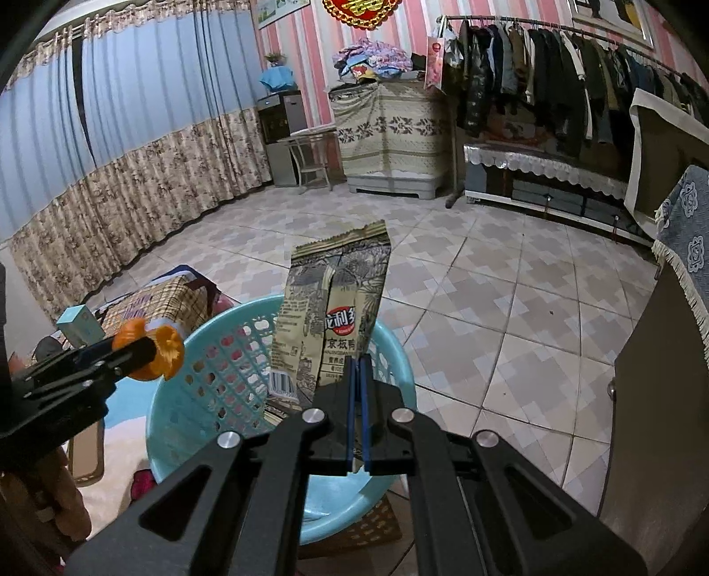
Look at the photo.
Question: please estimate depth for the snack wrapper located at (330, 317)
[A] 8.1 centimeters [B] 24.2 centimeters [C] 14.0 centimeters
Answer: [C] 14.0 centimeters

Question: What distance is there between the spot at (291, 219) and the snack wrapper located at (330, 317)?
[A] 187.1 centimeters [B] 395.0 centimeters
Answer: [A] 187.1 centimeters

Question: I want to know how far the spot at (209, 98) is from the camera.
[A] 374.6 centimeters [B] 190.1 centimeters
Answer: [B] 190.1 centimeters

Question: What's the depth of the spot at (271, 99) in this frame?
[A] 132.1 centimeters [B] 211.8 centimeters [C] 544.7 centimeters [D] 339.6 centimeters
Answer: [B] 211.8 centimeters

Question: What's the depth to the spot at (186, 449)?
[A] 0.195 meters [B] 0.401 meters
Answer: [A] 0.195 meters

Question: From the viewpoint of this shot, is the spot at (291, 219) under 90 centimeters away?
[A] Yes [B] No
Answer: [B] No

